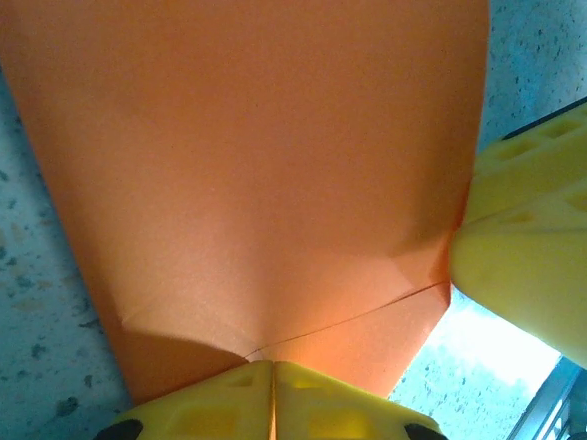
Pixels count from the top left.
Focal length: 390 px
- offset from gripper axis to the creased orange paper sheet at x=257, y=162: left 0.3 centimetres; up 5.1 centimetres
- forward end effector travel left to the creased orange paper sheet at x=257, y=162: 0.9 centimetres
